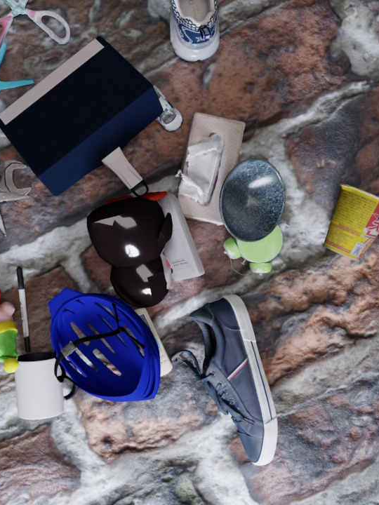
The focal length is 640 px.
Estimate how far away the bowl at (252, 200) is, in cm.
107.0
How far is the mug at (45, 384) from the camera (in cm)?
110.3
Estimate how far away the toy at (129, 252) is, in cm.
106.4
